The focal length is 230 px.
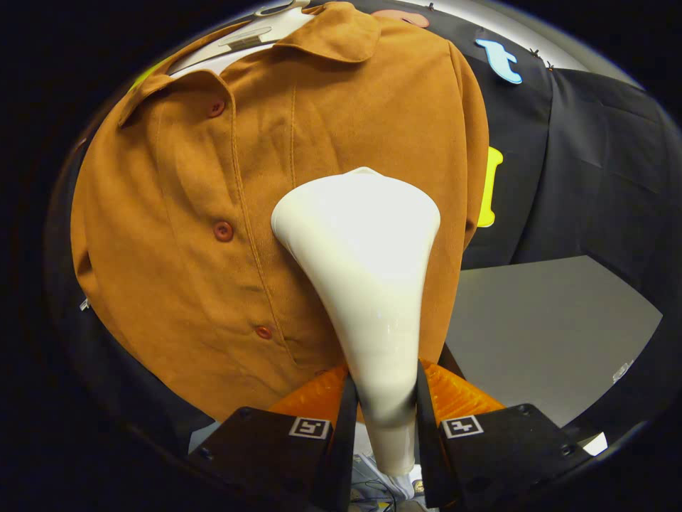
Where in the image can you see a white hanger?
[247,35]

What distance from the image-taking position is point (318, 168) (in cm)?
13.3

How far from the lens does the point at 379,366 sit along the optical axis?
0.10 metres

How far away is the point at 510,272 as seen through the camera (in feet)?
0.97

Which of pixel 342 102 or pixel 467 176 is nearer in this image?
pixel 342 102

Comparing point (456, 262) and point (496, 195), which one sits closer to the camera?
point (456, 262)

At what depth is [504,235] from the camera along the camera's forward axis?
2.423 feet

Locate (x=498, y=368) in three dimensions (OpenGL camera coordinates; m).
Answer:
(0.147, -0.127, -0.162)

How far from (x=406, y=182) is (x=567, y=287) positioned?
34.4 centimetres

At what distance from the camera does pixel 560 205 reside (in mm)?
588

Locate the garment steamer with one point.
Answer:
(361, 284)

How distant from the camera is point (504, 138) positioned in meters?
0.54

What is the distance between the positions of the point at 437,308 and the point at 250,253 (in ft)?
0.51

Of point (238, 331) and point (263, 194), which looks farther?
point (238, 331)

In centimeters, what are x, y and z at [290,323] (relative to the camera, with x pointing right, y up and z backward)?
(-3.9, -5.6, -16.3)

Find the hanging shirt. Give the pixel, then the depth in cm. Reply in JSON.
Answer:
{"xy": [197, 213], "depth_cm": 13.0}

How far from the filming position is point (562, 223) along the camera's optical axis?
0.60 m

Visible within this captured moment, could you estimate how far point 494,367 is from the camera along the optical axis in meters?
0.17

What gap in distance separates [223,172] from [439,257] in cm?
16.8

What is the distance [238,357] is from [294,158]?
18.6 centimetres
